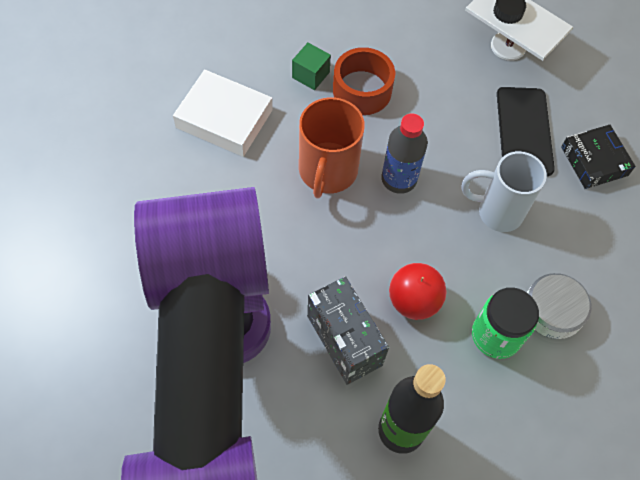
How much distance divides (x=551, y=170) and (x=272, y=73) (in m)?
0.46

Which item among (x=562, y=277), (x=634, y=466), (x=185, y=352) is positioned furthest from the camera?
(x=562, y=277)

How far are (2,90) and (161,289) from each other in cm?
79.3

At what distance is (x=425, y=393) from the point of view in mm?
782

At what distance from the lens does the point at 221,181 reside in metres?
1.14

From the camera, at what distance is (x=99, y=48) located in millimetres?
1244

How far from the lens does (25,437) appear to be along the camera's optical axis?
97.2 cm

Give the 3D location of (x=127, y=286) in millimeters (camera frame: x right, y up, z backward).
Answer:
(-263, -64, -1066)

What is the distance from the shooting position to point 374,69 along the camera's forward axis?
122.8 cm

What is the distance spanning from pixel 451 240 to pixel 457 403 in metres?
0.23

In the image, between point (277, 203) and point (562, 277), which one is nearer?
point (562, 277)

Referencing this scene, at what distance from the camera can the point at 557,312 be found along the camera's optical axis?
1.03 m

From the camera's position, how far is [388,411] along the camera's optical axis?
0.89 meters

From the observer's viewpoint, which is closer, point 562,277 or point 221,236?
point 221,236

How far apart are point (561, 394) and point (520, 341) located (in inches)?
4.32

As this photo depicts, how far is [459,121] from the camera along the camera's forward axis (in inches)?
47.41

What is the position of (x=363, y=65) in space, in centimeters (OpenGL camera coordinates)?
(6.8, 27.5, -122.7)
